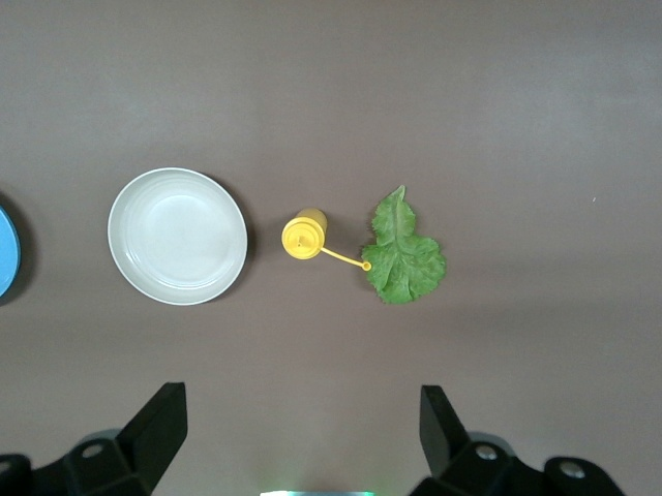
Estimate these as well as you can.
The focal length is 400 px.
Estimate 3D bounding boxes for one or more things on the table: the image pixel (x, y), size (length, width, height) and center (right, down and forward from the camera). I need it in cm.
yellow plastic cup: [303, 237], [9.6, 4.7, 16.5], [-0.3, -2.3, 50.2] cm
green leaf: [408, 266], [15.0, 10.9, 2.1], [9.6, 0.5, 57.9] cm
white plate: [176, 236], [19.4, 19.0, 2.1], [-22.0, -1.5, 58.0] cm

